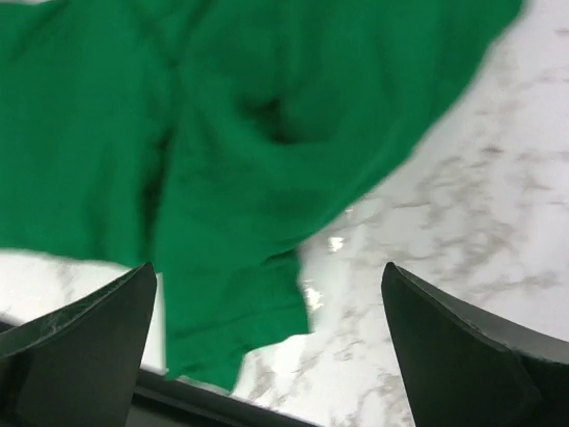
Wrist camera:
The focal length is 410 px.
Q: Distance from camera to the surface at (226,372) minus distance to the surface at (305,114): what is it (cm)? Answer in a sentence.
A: The depth gap between the surface at (305,114) and the farther surface at (226,372) is 7.5 centimeters.
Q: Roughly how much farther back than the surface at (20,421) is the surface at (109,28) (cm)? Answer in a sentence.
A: The range offset of the surface at (109,28) beyond the surface at (20,421) is 18.9 centimeters.
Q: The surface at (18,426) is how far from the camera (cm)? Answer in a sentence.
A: Measured from the camera, the surface at (18,426) is 6.8 centimeters away.
